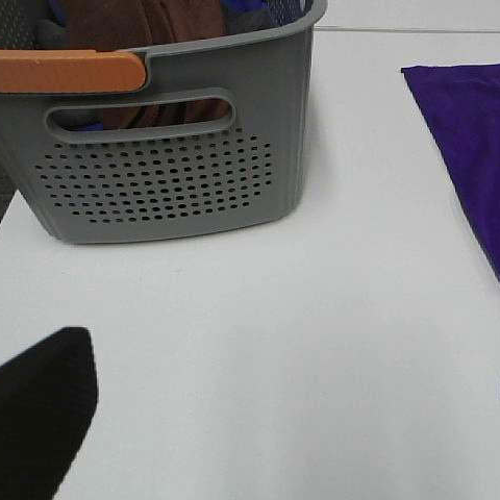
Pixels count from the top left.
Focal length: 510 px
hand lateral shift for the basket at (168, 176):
95 mm left.
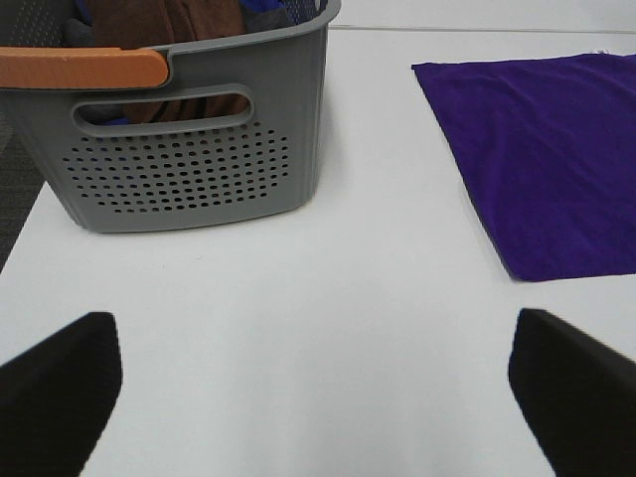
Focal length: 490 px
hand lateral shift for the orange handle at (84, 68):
135 mm left.
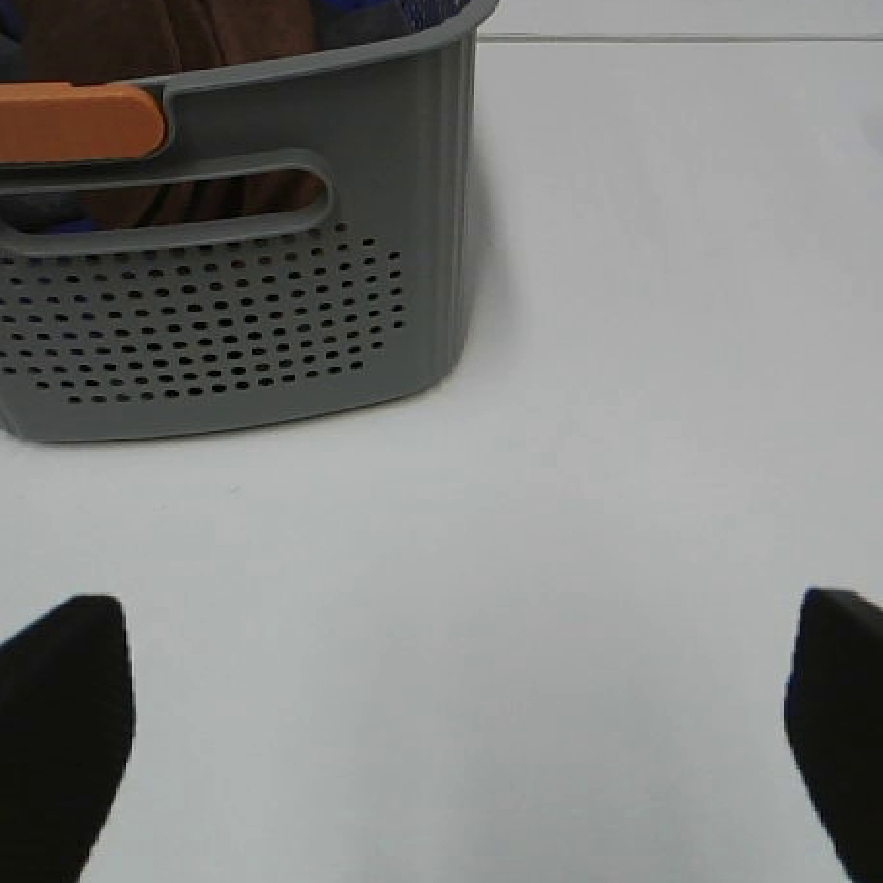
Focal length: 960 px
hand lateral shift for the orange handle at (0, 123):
138 mm left.
